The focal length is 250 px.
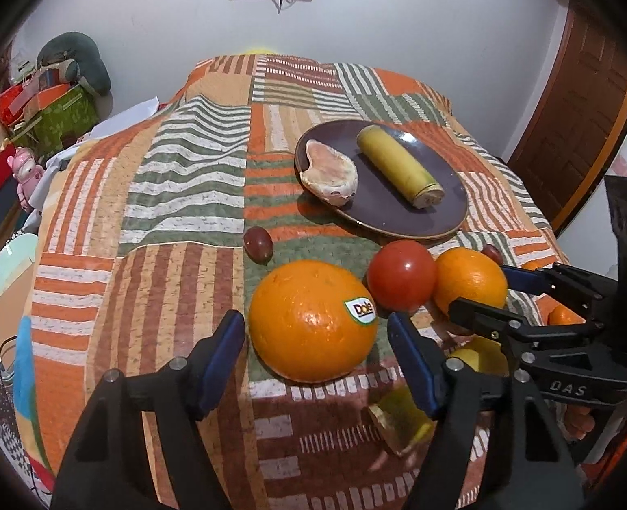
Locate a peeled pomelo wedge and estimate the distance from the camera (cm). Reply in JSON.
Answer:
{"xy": [331, 174], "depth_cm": 19.6}

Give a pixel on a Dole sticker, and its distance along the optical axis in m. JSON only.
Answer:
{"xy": [361, 310], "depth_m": 0.109}

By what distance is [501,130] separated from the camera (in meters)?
1.457

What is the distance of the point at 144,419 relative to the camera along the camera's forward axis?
95 millimetres

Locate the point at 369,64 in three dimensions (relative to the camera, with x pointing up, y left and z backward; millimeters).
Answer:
(1053, -305, -1063)

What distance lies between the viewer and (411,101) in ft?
1.458

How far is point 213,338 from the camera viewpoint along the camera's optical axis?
0.293 ft

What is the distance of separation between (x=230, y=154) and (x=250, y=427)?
0.234 metres

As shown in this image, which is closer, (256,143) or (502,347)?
(502,347)

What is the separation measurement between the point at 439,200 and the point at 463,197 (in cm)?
4.9

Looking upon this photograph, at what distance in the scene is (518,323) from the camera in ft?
0.307

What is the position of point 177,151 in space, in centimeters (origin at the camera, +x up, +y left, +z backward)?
(10.5, 14.0, -21.3)

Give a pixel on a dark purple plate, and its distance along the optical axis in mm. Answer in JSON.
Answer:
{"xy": [439, 215], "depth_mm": 225}

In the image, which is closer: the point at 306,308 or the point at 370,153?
the point at 306,308

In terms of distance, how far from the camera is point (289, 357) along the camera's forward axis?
101mm

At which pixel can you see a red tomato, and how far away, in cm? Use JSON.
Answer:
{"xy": [401, 281], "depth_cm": 14.1}

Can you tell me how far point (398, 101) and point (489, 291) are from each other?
49.6cm

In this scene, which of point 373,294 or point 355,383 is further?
point 373,294

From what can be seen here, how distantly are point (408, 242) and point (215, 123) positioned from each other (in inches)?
11.33

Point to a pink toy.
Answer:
(26,176)

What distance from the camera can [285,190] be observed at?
8.53 inches

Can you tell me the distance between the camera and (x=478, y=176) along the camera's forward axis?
299 mm

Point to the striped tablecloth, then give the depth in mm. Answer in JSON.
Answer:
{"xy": [174, 190], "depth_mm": 195}
